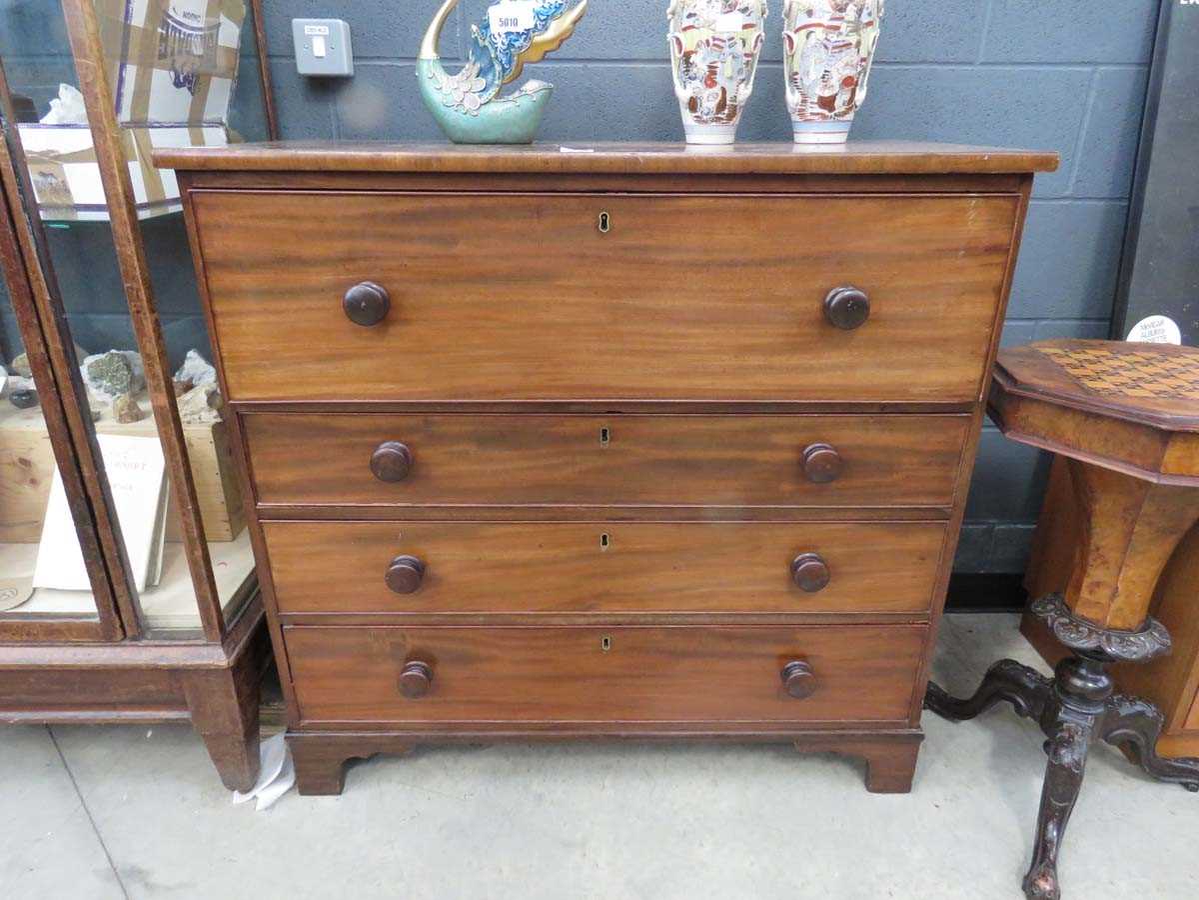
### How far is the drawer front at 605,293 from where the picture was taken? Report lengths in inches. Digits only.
46.7

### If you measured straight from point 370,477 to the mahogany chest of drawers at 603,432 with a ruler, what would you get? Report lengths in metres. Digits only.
0.336

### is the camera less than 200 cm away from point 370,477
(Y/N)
Y

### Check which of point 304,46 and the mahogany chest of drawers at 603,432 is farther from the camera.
point 304,46

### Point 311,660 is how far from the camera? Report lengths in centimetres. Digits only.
142.3

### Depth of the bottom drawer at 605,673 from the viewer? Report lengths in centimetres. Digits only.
145.3

